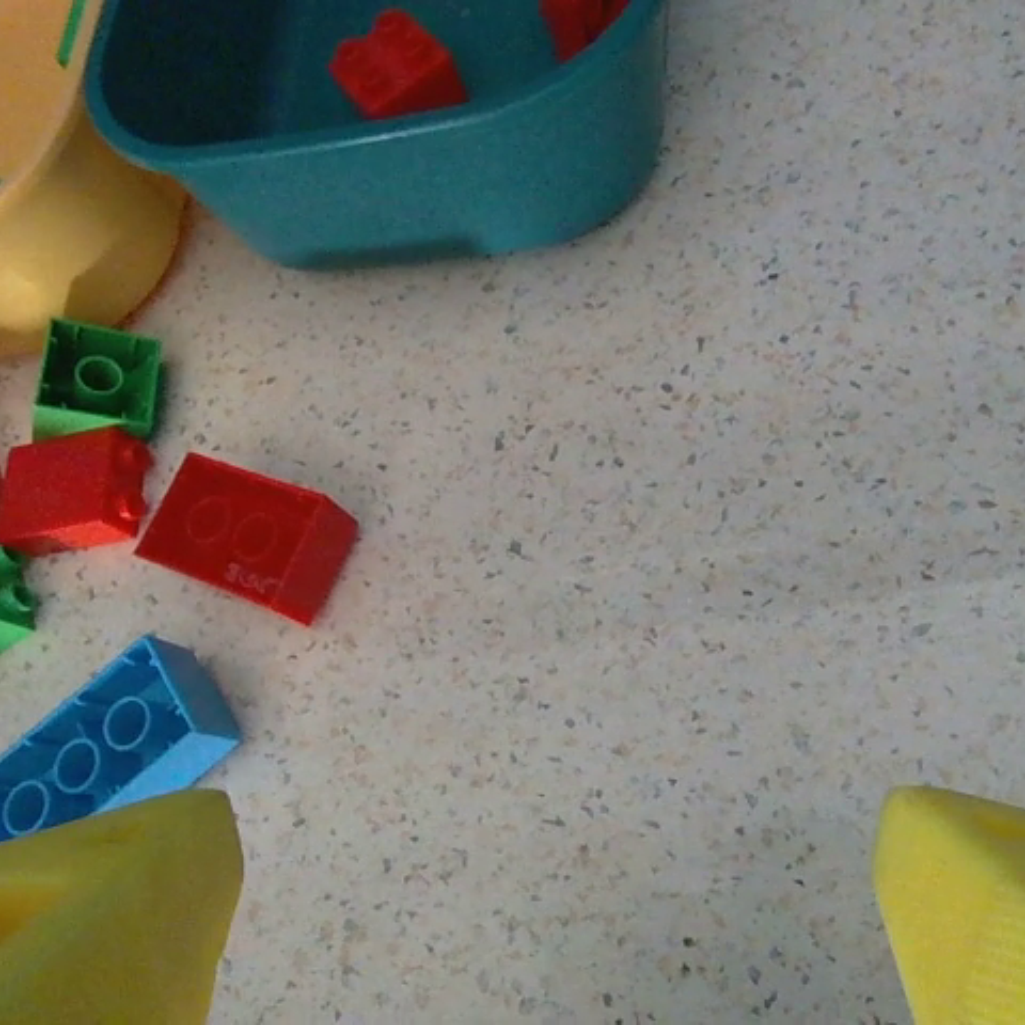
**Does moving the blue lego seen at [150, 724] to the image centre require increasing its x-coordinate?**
yes

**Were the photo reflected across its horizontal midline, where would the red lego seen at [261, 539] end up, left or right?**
left

